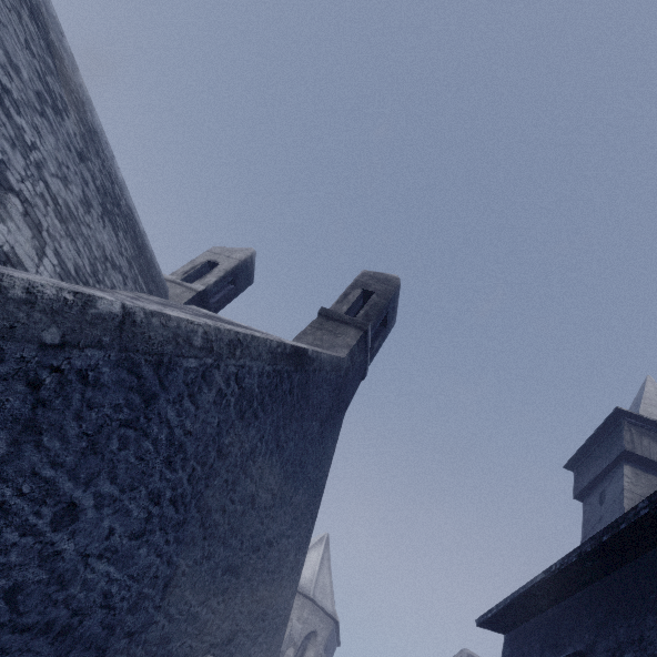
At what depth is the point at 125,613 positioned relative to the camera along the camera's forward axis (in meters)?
3.45

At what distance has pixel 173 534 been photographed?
12.2ft

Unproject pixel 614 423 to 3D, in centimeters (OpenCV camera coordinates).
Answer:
(1058, 354, 1334)

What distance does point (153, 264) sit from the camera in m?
9.76

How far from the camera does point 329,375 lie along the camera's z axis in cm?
677

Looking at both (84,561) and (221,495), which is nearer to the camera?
(84,561)

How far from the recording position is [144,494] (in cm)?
309

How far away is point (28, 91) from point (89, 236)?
1.95 meters

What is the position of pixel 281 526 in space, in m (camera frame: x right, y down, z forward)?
(-0.95, 3.93, 6.96)

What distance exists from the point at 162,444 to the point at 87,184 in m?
5.37

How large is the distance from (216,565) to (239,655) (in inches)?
130

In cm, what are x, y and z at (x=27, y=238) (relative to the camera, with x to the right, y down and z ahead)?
(-336, -100, 390)

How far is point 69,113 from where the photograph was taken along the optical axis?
6219 millimetres

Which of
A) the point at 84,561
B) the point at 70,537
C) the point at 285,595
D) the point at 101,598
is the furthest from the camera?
the point at 285,595

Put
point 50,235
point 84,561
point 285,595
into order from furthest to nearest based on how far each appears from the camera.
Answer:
point 285,595
point 50,235
point 84,561

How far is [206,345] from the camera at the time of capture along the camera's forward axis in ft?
10.5

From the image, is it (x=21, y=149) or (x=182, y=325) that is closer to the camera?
(x=182, y=325)

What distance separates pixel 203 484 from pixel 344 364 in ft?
13.7

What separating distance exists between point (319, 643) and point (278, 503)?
22.8 metres

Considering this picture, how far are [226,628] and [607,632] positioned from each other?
590cm

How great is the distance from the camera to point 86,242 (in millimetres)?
5466

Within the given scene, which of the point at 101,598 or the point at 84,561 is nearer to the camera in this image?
the point at 84,561

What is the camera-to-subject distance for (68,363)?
2063mm
